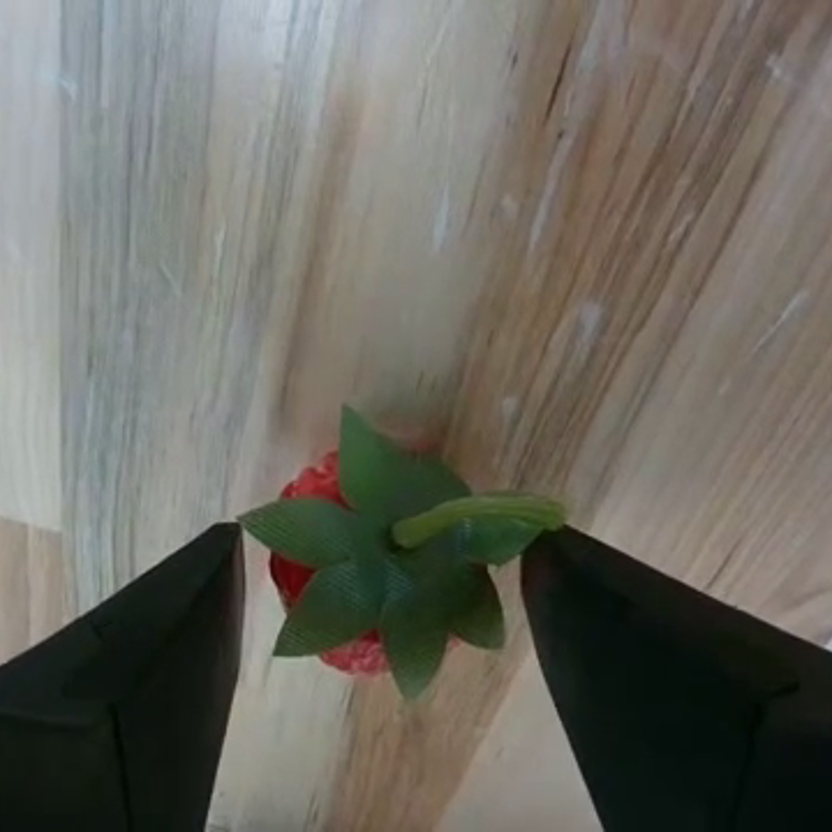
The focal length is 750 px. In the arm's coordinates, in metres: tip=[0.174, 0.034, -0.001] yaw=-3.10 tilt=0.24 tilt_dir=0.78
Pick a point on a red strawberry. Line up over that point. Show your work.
Red strawberry: pixel (373, 572)
Where the gripper would land: (379, 554)
Gap right in the picture ≈ -0.001 m
Gap up in the picture ≈ 0.006 m (as if seen from straight overhead; perspective puts the point's pixel below the landing spot)
Picture right, in the arm's axes = (cos(yaw), sin(yaw)) = (cos(-3.10), sin(-3.10)) = (-0.999, -0.042)
Picture up, in the arm's axes = (-sin(yaw), cos(yaw)) = (0.042, -0.999)
Move = gap right × picture right + gap up × picture up = -0.001 × (-0.999, -0.042) + 0.006 × (0.042, -0.999) = (0.001, -0.006) m
Target = tip + move = (0.174, 0.034) + (0.001, -0.006) = (0.175, 0.028) m
Length of the move = √(0.001² + (-0.006)²) = 0.006 m
Lined up before the move (within 0.02 m)? 0.006 < 0.02, so yes
